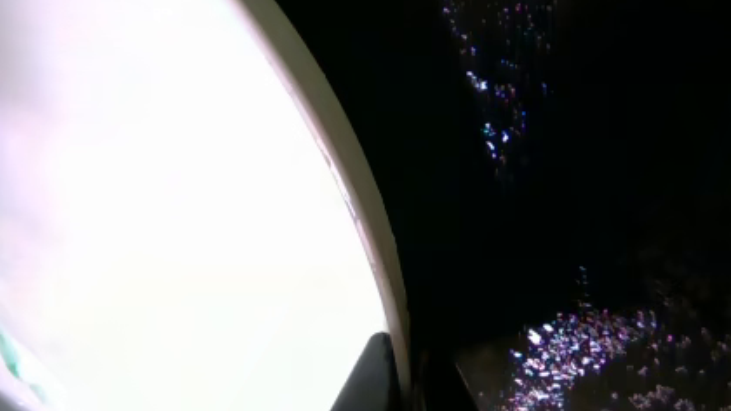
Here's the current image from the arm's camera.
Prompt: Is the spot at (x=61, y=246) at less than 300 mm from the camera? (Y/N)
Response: Y.

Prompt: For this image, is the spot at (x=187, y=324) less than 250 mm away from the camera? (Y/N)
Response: Y.

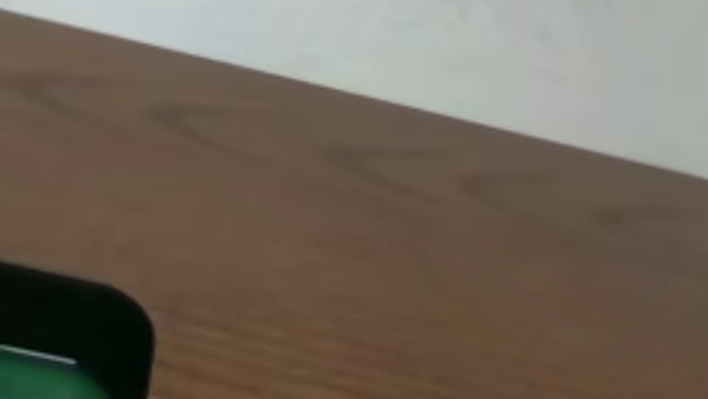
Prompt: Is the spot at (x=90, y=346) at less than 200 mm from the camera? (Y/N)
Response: N.

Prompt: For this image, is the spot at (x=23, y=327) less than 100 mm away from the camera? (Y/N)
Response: N.

